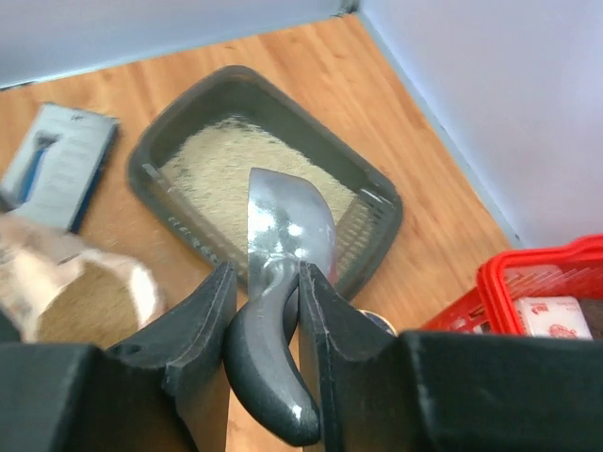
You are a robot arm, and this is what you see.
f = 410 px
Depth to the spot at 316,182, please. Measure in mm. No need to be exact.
640 millimetres.
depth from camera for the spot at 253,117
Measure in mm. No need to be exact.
655 millimetres.
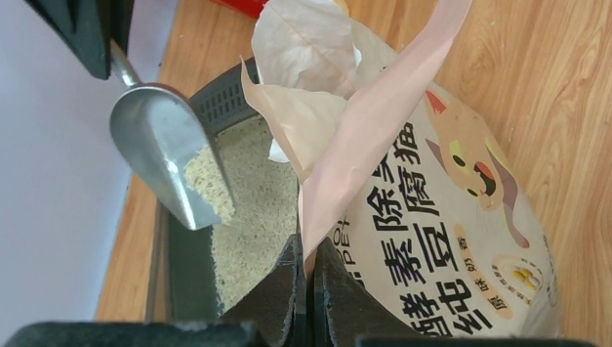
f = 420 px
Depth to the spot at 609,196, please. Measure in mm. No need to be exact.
318 millimetres.
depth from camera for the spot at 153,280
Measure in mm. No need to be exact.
487 millimetres.
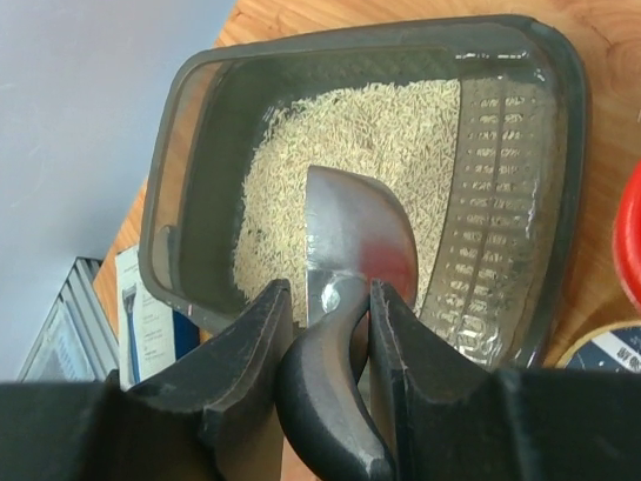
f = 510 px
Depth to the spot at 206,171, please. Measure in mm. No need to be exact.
498 millimetres.
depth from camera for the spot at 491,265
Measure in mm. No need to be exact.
282 millimetres.
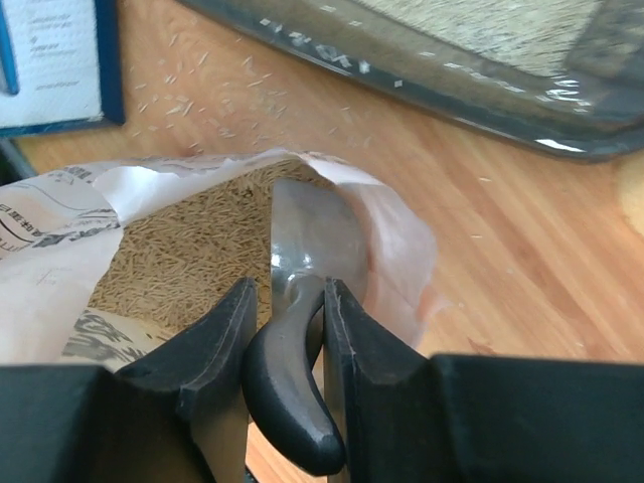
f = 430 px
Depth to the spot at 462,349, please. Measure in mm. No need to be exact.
321 millimetres.
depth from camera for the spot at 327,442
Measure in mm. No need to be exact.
83 millimetres.
